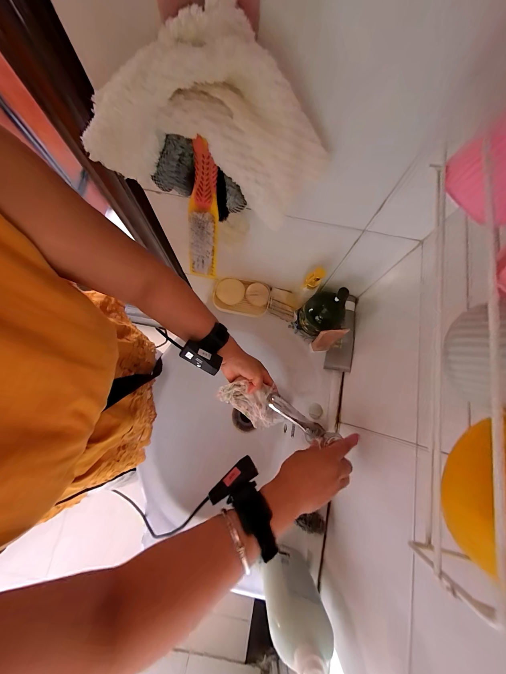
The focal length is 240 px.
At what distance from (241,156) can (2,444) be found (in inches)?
11.93

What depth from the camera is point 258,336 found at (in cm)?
55.9

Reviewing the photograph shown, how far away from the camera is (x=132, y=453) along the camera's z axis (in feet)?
1.359

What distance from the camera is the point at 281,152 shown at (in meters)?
0.205

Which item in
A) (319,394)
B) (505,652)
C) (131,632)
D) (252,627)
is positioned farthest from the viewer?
(252,627)

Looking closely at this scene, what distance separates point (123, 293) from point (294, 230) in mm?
273

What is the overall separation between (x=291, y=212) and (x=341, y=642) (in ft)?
2.001

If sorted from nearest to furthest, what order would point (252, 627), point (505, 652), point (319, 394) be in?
point (505, 652)
point (319, 394)
point (252, 627)

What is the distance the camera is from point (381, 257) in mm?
392

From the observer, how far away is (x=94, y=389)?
24.8 cm

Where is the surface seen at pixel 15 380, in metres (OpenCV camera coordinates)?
(-0.190, 0.035, 0.192)

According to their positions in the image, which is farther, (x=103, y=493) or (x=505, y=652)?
(x=103, y=493)

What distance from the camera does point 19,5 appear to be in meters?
0.189

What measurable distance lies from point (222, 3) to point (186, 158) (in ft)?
0.341

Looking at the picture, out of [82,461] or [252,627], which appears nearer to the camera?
[82,461]

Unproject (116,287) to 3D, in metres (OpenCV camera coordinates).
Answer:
(-0.182, -0.065, 0.319)

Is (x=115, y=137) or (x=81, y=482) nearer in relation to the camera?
(x=115, y=137)

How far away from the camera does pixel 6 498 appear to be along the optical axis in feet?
0.615

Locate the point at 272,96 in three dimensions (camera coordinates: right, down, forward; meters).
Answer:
(0.014, -0.182, 0.181)

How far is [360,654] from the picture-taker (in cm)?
30.9

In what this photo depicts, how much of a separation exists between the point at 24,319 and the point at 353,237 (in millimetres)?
402

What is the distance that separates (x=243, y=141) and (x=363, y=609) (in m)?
0.593

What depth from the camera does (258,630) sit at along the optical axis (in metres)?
1.059
